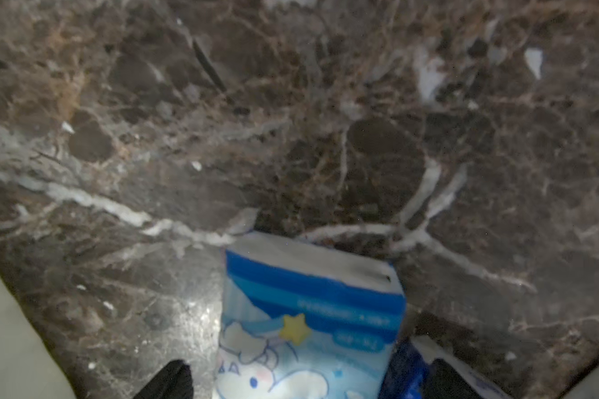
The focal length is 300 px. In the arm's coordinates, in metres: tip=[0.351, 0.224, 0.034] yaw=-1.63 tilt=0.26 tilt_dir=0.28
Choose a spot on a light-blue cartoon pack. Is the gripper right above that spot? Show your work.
Light-blue cartoon pack: at (304, 341)
Where the gripper would land: (304, 371)
Offset right in the picture: about 0.000 m
Offset up in the picture: about 0.013 m
Picture right, in the arm's axes = (cos(yaw), sin(yaw)) = (cos(-1.63), sin(-1.63)) = (-0.059, -0.998)
Picture up, in the arm's axes = (-sin(yaw), cos(yaw)) = (0.998, -0.059)
Move = offset right * picture right + offset up * picture up = 0.000 * (-0.059, -0.998) + 0.013 * (0.998, -0.059) = (0.013, -0.001) m
Goal = tip + move = (0.351, 0.224) + (0.013, -0.001) = (0.364, 0.223) m
Length of the move = sqrt(0.013^2 + (-0.001)^2) = 0.013 m
Lined up (within 0.02 m)? 0.013 < 0.02, so yes
